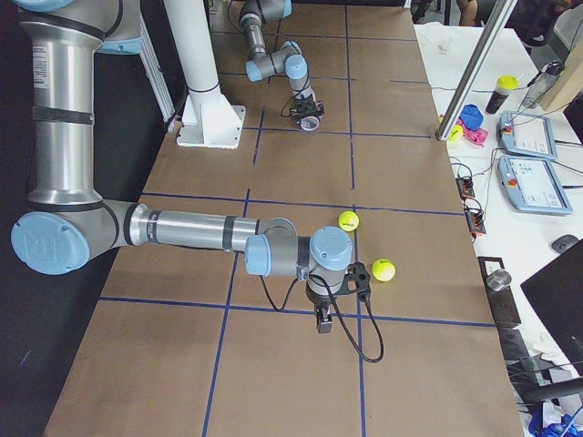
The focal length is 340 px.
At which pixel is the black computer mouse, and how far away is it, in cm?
(560, 243), 125.2 cm
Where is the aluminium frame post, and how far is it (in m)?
(473, 74), 1.178 m
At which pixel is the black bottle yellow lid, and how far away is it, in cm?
(506, 84), 156.1 cm
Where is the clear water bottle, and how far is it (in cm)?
(546, 80), 164.7 cm
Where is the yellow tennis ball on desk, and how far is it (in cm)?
(457, 132), 154.8 cm
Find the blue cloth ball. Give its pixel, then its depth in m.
(471, 116), 1.670 m
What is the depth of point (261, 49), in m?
1.322
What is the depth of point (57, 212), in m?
0.562
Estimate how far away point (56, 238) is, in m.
0.559
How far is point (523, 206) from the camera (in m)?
1.338
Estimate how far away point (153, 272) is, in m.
1.089
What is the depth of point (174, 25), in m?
1.077
